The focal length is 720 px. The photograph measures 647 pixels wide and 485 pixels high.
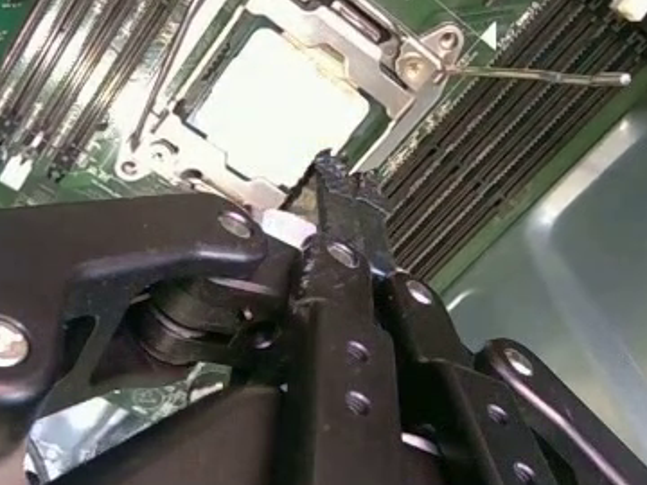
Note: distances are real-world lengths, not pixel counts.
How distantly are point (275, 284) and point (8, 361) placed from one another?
0.184 ft

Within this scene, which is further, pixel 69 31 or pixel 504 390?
pixel 69 31

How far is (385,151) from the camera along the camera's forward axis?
0.768 feet

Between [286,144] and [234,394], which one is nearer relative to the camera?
[234,394]

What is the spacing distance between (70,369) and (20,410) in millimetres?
26

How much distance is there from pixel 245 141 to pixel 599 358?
0.12m

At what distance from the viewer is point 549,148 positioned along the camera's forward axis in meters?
0.24

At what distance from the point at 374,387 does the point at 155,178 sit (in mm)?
165

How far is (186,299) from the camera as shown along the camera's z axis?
108 mm

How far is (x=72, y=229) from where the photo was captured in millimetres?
90

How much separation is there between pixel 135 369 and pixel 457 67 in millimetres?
154

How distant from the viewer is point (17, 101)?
0.22m

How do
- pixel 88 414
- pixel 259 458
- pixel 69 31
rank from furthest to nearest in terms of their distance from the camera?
pixel 88 414, pixel 69 31, pixel 259 458

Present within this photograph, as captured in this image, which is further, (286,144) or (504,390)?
(286,144)

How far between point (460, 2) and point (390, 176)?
0.193 ft

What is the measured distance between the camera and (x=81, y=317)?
9.0 centimetres

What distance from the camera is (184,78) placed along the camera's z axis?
21.6 cm

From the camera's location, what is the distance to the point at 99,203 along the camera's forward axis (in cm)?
9.8

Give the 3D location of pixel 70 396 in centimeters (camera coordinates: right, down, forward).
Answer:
(-3.3, 2.0, 9.1)

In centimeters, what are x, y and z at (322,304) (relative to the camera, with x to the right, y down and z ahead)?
(0.0, 0.9, 10.2)

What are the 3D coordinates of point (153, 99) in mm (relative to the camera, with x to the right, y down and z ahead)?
(-53, -44, 218)

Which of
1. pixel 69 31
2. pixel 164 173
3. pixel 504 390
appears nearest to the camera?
pixel 504 390

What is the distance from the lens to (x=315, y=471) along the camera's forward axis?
2.70 inches
